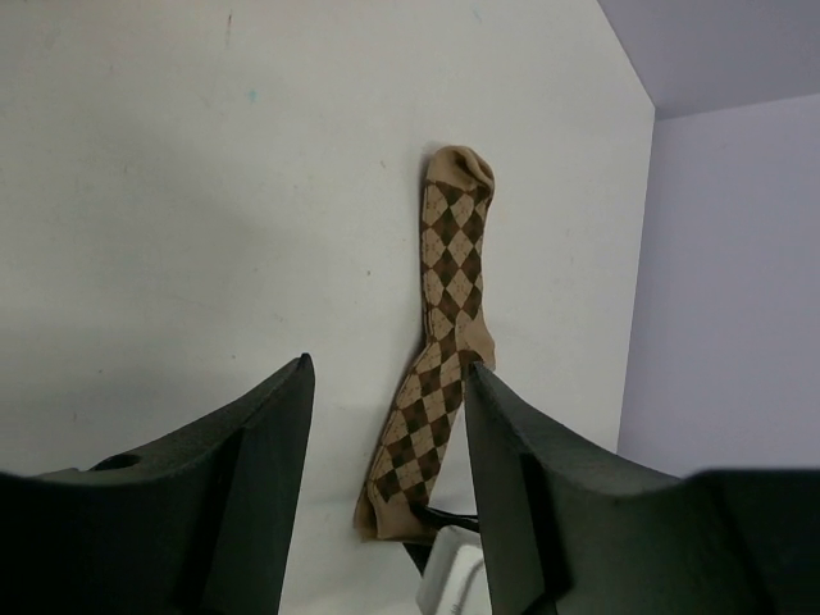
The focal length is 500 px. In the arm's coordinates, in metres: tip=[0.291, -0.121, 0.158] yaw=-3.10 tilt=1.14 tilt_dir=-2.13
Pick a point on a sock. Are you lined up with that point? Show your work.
Sock: at (459, 185)
Going straight down, the gripper lands at: (158, 337)
Offset right in the picture ≈ 0.227 m
Offset up in the picture ≈ 0.109 m
Picture right, in the arm's axes = (cos(yaw), sin(yaw)) = (cos(-3.10), sin(-3.10)) = (-0.999, -0.042)
Picture up, in the arm's axes = (-sin(yaw), cos(yaw)) = (0.042, -0.999)
Move = offset right × picture right + offset up × picture up = 0.227 × (-0.999, -0.042) + 0.109 × (0.042, -0.999) = (-0.222, -0.118) m
Target = tip + move = (0.291, -0.121) + (-0.222, -0.118) = (0.069, -0.239) m
Distance to move = √((-0.222)² + (-0.118)²) = 0.251 m
Lined up (within 0.02 m)? 0.251 ≥ 0.02, so no
